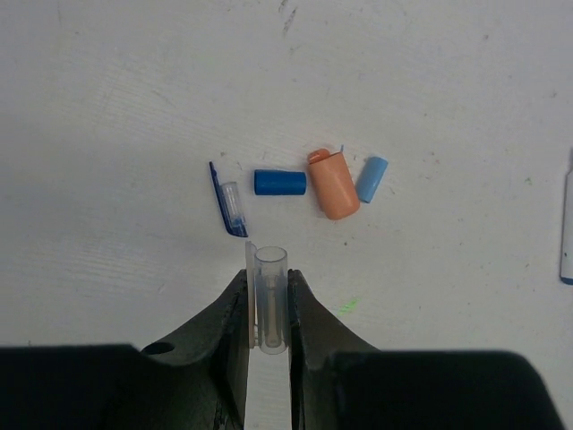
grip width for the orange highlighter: 0.02 metres
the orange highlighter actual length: 0.05 metres
